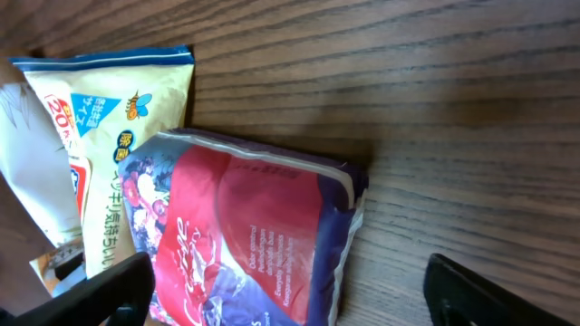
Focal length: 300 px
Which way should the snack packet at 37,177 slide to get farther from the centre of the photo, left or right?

left

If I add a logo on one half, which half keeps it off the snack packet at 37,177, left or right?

right

